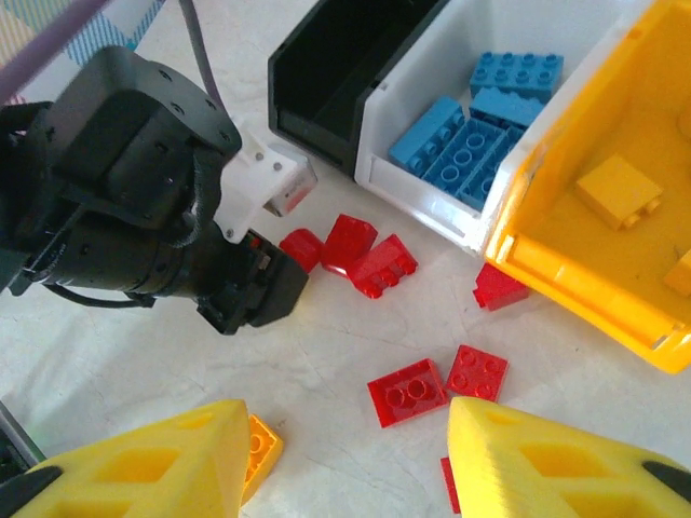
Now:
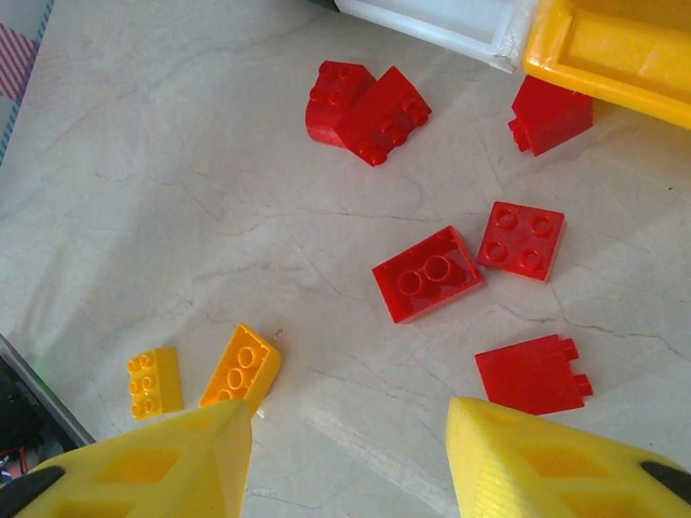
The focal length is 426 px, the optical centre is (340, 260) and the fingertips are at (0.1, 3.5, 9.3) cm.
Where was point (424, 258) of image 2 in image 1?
[408, 380]
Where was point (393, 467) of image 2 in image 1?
out of view
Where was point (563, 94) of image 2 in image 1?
[509, 278]
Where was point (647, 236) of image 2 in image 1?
[562, 381]
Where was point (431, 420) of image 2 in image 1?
[403, 508]
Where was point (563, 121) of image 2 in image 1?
[509, 291]
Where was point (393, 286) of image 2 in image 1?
[382, 398]
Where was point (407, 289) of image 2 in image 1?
[393, 402]
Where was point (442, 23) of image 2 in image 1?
[430, 215]
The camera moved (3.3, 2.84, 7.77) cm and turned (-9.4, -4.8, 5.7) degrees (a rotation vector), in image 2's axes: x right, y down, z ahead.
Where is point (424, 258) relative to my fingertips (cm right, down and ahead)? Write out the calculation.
Match in image 1: (408, 380)
Lens distortion: small
Corrected for the turn = (408, 380) rotated by (9.4, 4.8, -5.7) degrees = (451, 300)
Shift in y = 300 - 258 = 42 px
Pixels from centre = 300 - 260 = 40 px
Depth = (focal length * move down - pixels from centre * move ahead) / shift = (426 * 2.84 - 40 * 7.77) / 42 = (1209.84 - 310.8) / 42 = 899.04 / 42 = 21.4 cm
Right of the camera = (x - centre x) * depth / focal length = (424 - 340) * 21.4 / 426 = 4.2 cm
Down from the camera = (y - centre y) * depth / focal length = (258 - 260) * 21.4 / 426 = -0.1 cm
Offset = (right, down, depth) - fingertips = (4.2, -0.1, 21.4) - (0.1, 3.5, 9.3) = (4.1, -3.6, 12.1) cm
Between the fingers? no
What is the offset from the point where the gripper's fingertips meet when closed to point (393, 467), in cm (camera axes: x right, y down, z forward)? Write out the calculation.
Match in image 1: out of view, so can't triangulate
Depth ~ 22.9 cm
Right of the camera ~ 2.9 cm
Down from the camera ~ 11.3 cm
Offset = (right, down, depth) - fingertips = (2.9, 11.3, 22.9) - (0.1, 3.5, 9.3) = (2.8, 7.8, 13.6) cm
Between the fingers? no
